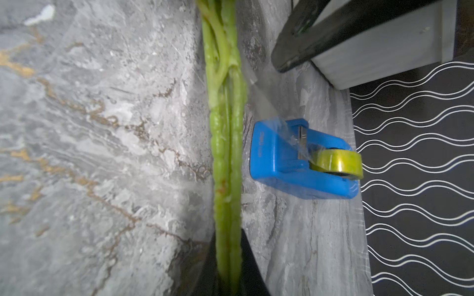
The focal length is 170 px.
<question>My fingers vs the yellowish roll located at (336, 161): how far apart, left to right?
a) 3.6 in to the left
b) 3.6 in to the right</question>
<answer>b)</answer>
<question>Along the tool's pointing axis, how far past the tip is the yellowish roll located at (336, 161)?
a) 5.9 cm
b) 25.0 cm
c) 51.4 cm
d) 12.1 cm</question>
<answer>a)</answer>
